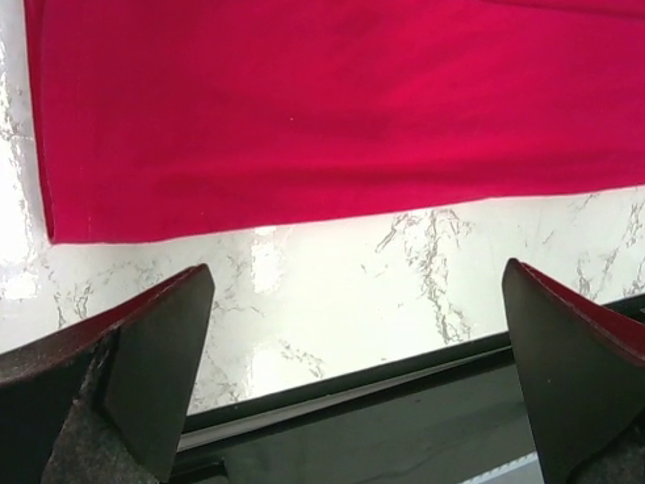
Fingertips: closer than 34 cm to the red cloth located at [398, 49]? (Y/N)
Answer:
Y
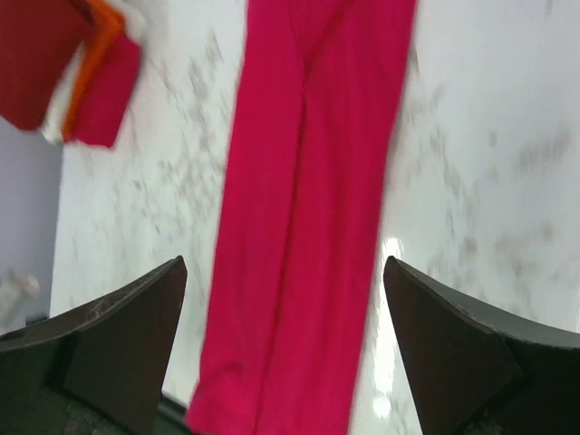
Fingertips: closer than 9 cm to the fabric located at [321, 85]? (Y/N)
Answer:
N
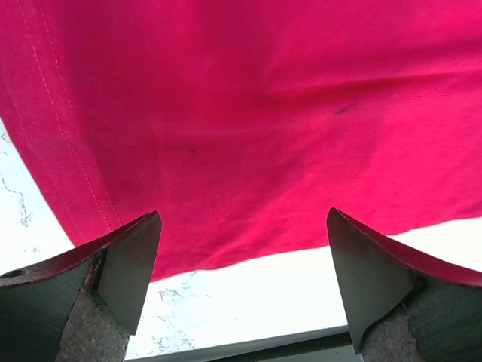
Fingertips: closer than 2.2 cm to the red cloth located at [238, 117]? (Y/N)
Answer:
N
